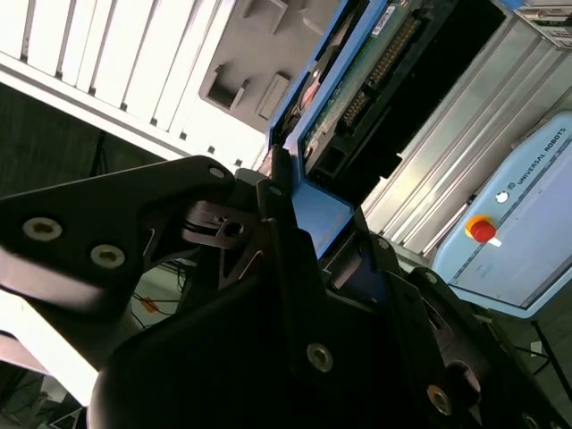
### Determine the distance from point (78,132) to the pale control pendant at (528,223). Answer in centimeters. Use a full sentence.
The direct distance between point (78,132) and the pale control pendant at (528,223) works out to 139.8 centimetres.

### Need to know if point (508,393) is further from the camera than the pale control pendant at (528,223). (Y/N)
N

### How much more depth does point (546,323) have than point (71,79)? Answer in centimeters. Use a full sentence.
Seen from the camera, point (546,323) lies further off than point (71,79) by about 136.3 centimetres.

### Given point (367,33) and point (78,132), return the one farther from the camera. Use a full sentence.
As for point (367,33) and point (78,132), the farther away is point (78,132).

### How far off is point (492,82) from whoever took this picture? Answer in centimeters. Tell me briefly.
Along the camera's viewing axis, point (492,82) is 42.4 centimetres out.

### How far is point (27,27) to point (508,393)? Answer in centimeters. Tell me briefly.
The Euclidean distance from point (27,27) to point (508,393) measures 52.7 centimetres.

### Depth to point (27,27), please. Answer in centimeters. Tell me briefly.
Point (27,27) is at a depth of 39.4 centimetres.

